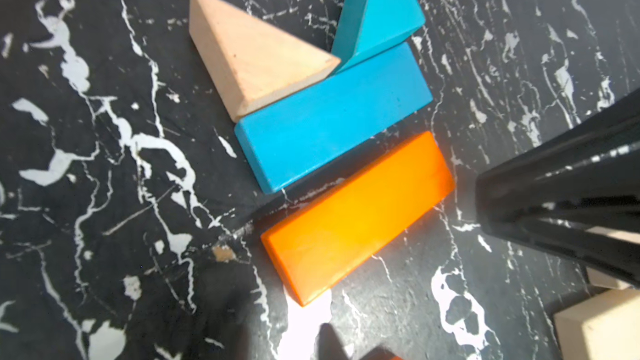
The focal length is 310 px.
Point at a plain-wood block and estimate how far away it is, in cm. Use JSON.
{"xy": [608, 332], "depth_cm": 15.8}
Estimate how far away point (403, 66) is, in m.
0.142
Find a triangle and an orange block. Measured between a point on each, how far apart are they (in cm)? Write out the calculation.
Triangle: pixel (263, 64), depth ≈ 10.5 cm
Orange block: pixel (324, 240), depth ≈ 10.8 cm
Difference in the image plane ≈ 6.1 cm
Depth difference = 10.8 - 10.5 = 0.3 cm
Distance = √(difference in the image plane² + depth difference²) = √(6.1² + 0.3²) = 6.1 cm
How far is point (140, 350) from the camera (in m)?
0.109
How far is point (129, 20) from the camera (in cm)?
12.2
